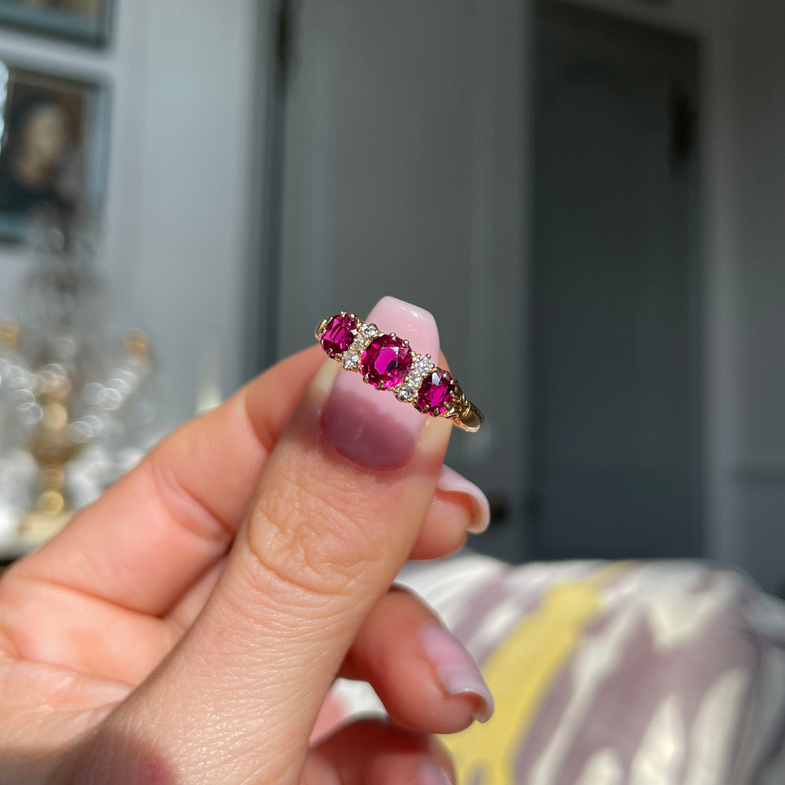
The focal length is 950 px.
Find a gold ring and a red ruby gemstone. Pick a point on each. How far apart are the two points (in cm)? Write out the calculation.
Gold ring: pixel (396, 369), depth ≈ 9.7 cm
Red ruby gemstone: pixel (385, 362), depth ≈ 9.7 cm
Gap in the image plane ≈ 0.1 cm
Depth gap = 9.7 - 9.7 = 0.0 cm
Distance = sqrt(gap in the image plane^2 + depth gap^2) = sqrt(0.1^2 + 0.0^2) = 0.1 cm
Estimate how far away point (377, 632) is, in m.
0.132
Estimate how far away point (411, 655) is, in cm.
12.5
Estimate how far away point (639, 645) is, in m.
0.124
